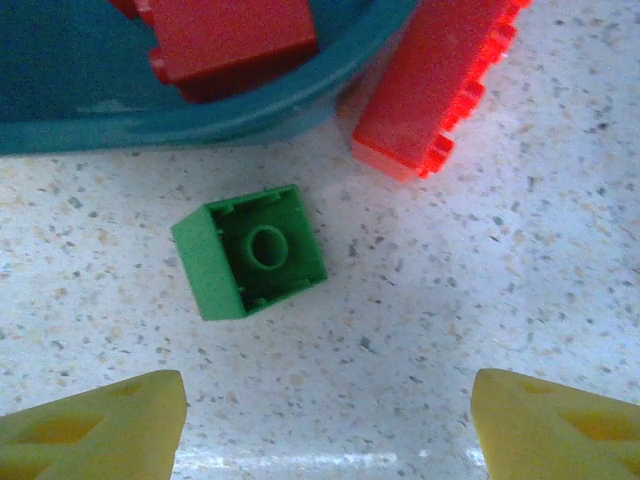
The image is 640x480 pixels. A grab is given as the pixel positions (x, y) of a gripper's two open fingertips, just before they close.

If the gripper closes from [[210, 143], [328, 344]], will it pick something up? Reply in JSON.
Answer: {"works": true}

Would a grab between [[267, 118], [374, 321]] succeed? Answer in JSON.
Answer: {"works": false, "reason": "slips"}

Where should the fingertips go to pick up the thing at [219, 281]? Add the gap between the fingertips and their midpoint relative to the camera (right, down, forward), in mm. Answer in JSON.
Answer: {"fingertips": [[222, 170], [278, 332]], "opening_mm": 54, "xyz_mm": [-22, 3, 124]}

